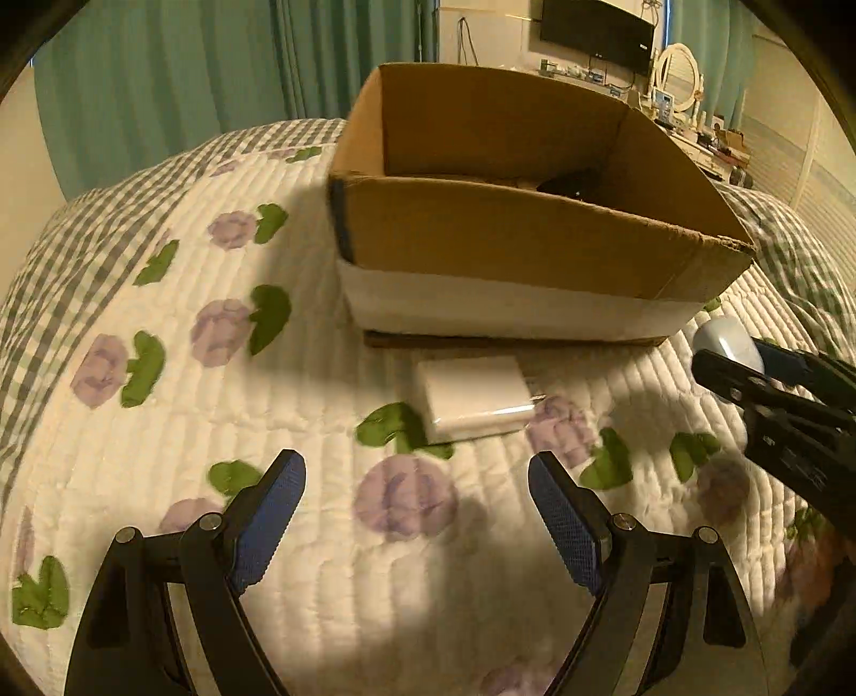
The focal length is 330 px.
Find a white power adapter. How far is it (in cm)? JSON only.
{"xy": [474, 396], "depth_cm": 15.5}
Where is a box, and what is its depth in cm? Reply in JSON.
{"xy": [509, 241], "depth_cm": 10.8}
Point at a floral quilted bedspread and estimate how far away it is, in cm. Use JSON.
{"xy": [161, 429], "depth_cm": 12.9}
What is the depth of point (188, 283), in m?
0.177
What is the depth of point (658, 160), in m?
0.159
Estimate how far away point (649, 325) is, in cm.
15.6
